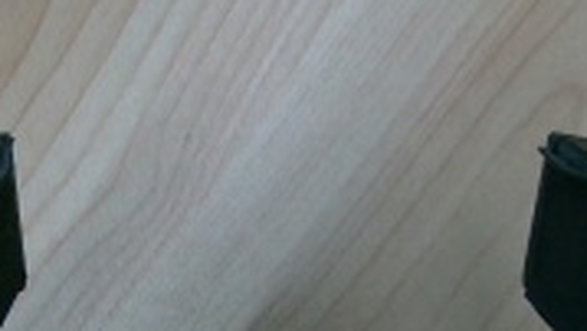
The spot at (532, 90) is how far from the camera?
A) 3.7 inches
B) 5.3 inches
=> B
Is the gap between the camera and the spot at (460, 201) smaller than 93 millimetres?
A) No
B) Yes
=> A
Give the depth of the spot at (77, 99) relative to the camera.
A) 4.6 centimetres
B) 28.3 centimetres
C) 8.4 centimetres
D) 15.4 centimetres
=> D
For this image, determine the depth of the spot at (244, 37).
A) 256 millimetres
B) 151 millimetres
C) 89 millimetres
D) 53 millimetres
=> B
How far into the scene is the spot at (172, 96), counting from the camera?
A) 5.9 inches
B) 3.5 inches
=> A
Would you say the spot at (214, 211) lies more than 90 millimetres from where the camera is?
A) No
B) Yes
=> B
